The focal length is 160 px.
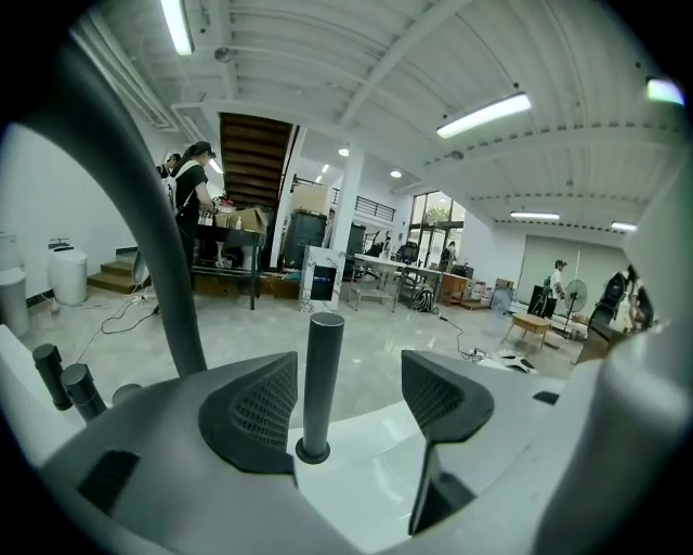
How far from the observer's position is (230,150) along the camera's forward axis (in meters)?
2.21

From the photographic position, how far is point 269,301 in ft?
6.62

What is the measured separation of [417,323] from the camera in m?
2.27

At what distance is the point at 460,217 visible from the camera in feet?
17.05

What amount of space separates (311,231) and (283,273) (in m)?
0.78

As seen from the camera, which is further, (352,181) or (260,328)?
(352,181)

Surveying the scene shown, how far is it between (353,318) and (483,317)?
10.736 feet

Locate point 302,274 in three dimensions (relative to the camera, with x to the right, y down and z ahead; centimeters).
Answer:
(-63.9, -1.6, 212.7)

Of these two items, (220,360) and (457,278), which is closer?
(220,360)

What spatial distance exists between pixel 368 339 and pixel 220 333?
138.0 cm

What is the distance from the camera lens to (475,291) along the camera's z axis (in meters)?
4.40

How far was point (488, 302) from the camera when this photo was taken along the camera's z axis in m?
4.15

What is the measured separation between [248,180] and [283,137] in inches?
49.68

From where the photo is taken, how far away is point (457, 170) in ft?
8.67

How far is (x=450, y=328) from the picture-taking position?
2.21 metres

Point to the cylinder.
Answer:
(322,374)

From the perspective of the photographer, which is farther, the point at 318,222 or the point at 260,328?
the point at 318,222

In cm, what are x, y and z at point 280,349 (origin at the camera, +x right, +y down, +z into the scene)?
(-55.1, 58.3, 117.5)
